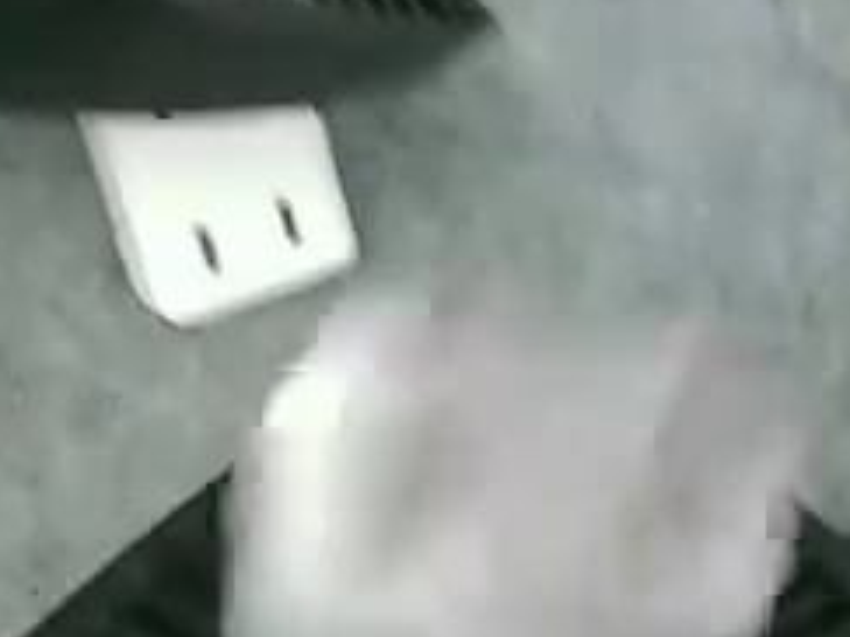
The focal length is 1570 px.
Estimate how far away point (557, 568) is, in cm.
10.4
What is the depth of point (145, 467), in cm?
23.6
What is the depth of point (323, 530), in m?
0.10
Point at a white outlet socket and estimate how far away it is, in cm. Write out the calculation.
Position in the image: (229, 208)
Opposite edges: (112, 230), (333, 164)
Apparent span = √((333 - 112)² + (230 - 164)²) = 231 px
Real span ≈ 3.1 cm
Depth = focal length · real span / apparent span = 1570 · 3.1 / 231 = 21.1 cm
